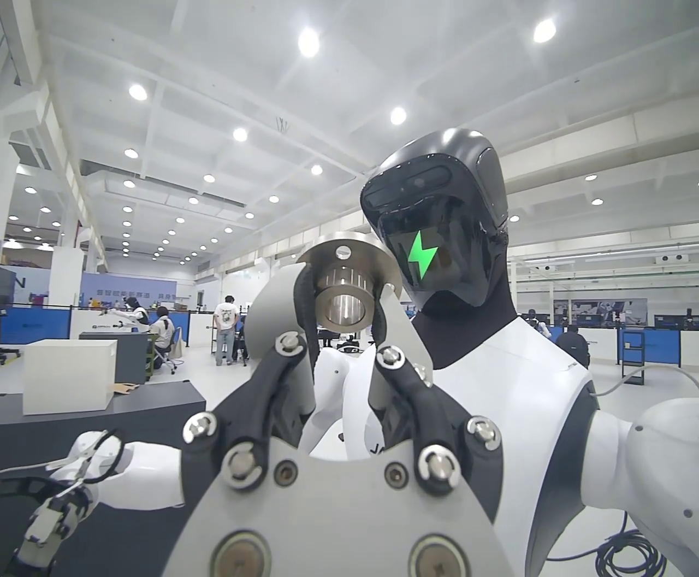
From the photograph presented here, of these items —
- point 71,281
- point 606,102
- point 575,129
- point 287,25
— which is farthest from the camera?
point 71,281

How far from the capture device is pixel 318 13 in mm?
2719

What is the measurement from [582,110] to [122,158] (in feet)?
26.736

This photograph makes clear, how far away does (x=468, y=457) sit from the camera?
0.219 feet

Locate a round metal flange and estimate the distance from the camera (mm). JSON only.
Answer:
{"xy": [350, 274], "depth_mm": 134}

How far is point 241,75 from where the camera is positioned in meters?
3.466

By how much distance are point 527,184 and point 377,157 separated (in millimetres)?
2707

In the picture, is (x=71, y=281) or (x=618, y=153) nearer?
(x=618, y=153)

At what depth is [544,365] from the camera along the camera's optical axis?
0.270 m

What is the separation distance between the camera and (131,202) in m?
6.287

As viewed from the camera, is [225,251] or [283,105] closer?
[283,105]

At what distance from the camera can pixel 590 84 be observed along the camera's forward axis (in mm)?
3117

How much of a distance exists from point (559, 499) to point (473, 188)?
0.309 metres

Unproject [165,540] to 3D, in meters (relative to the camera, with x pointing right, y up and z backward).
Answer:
(-0.694, -0.990, -0.946)

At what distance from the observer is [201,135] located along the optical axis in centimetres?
450.5

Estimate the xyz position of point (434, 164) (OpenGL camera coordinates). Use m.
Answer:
(0.098, 0.132, -0.268)

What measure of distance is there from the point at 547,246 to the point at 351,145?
17.007 feet

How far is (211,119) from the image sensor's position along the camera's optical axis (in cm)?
418.1
